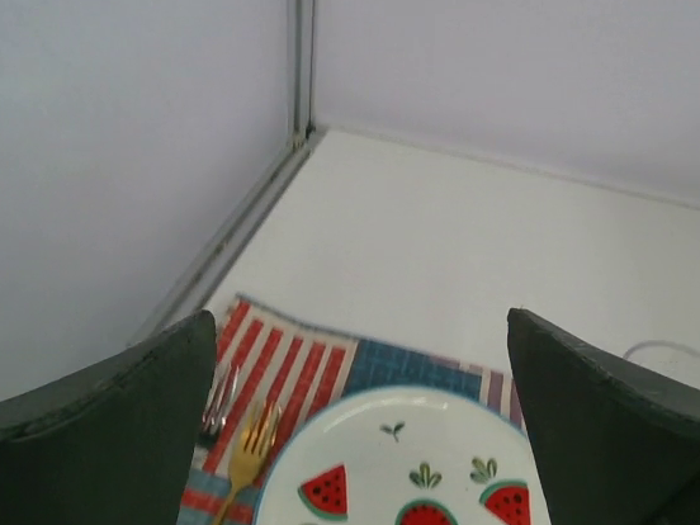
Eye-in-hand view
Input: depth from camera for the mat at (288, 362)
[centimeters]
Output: The camera is 40.5 centimeters from the mat at (288, 362).
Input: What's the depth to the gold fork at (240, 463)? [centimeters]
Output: Maybe 33.8 centimeters.
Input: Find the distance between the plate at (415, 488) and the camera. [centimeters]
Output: About 32.9 centimeters from the camera.
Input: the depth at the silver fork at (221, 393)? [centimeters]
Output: 37.2 centimeters.
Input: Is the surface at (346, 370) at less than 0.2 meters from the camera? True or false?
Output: false
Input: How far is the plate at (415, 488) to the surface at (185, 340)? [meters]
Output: The distance is about 0.257 meters.
